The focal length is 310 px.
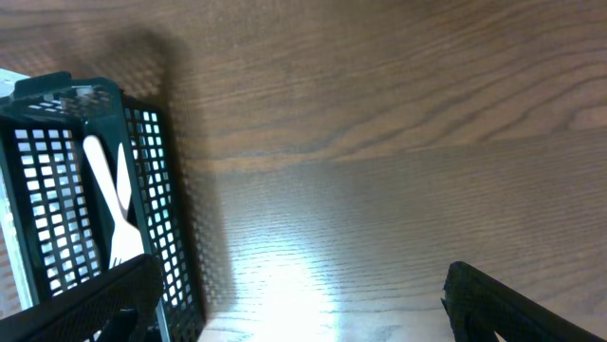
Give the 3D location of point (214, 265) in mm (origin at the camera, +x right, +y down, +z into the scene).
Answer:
(-97, 108, 347)

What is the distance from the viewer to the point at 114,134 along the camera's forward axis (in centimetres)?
34.3

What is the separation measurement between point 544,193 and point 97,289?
35.8cm

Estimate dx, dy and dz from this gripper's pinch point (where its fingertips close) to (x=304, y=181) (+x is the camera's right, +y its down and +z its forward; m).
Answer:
(0.005, -0.022, 0.228)

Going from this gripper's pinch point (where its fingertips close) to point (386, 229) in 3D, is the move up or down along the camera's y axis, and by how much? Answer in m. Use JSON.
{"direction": "down", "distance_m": 0.026}

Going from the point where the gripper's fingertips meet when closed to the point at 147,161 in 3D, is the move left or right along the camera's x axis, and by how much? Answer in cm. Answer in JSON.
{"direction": "left", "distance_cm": 14.3}

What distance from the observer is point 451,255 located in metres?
0.310

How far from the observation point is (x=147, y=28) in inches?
13.02

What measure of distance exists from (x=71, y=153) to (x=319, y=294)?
311mm

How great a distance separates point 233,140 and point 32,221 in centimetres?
20.1

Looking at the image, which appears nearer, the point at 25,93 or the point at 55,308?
the point at 55,308

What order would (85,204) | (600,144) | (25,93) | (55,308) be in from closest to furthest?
(55,308)
(25,93)
(600,144)
(85,204)

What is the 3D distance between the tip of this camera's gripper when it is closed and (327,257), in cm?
24.2

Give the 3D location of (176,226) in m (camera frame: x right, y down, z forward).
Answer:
(-0.131, 0.060, 0.325)

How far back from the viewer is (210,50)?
32.3 centimetres

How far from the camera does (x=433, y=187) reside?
1.004 ft

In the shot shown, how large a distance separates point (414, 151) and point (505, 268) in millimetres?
147

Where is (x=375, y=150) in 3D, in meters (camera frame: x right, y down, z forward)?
(0.075, -0.019, 0.310)

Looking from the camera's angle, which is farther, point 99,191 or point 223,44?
point 99,191

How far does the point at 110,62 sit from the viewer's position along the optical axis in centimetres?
34.0

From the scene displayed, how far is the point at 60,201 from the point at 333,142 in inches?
11.31

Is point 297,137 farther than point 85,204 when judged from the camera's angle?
No

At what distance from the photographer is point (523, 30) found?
28.1 cm

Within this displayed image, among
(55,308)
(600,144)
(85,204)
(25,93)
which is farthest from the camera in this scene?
(85,204)

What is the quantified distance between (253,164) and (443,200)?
19.7 centimetres

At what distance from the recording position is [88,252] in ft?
1.104

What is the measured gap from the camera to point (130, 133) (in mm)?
262
